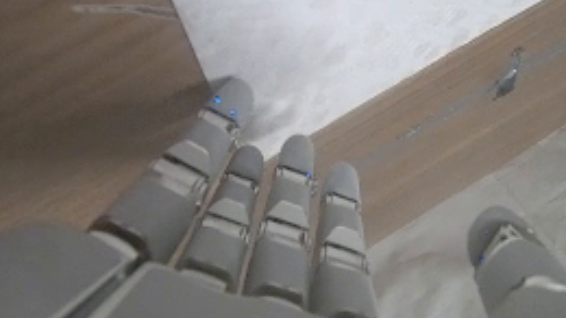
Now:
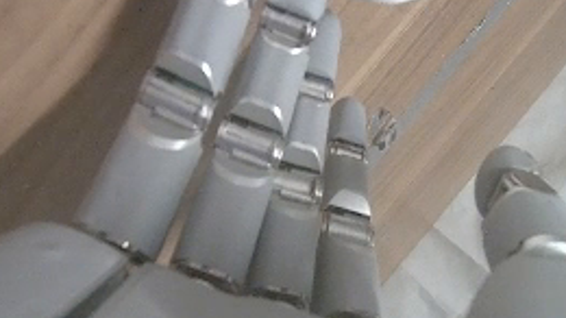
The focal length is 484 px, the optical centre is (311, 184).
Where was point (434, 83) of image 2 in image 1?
[362, 163]
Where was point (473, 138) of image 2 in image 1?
[387, 212]
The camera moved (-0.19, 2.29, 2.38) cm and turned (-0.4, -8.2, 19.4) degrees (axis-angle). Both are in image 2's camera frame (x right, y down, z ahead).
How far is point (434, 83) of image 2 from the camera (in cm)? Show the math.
Match in image 1: (362, 163)
Lens distortion: small, but non-square pixels can throw off triangulation
Depth ≈ 29.6 cm
